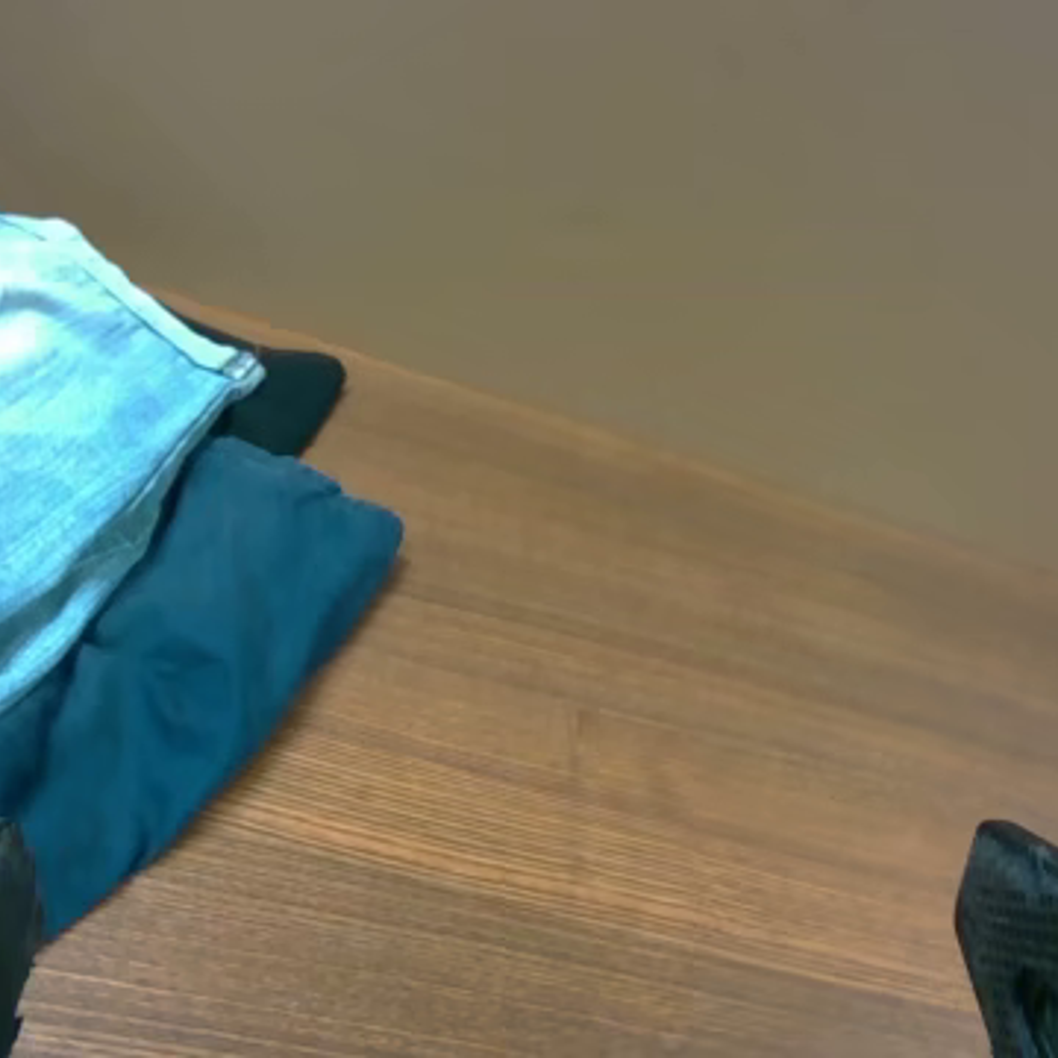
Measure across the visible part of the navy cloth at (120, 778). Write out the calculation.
True size ≈ 6.1 cm
Opposite edges: (29, 693), (177, 832)
Size in pixels = √((177 − 29)² + (832 − 693)²) = 203 px
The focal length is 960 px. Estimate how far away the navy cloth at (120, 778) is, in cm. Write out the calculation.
Distance = focal length × true size ÷ size in pixels = 960 × 6.1 ÷ 203 = 28.8 cm
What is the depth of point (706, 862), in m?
0.342
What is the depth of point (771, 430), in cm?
62.8
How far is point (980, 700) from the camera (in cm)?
50.3
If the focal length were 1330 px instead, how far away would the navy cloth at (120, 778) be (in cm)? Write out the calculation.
Distance = focal length × true size ÷ size in pixels = 1330 × 6.1 ÷ 203 = 40.0 cm
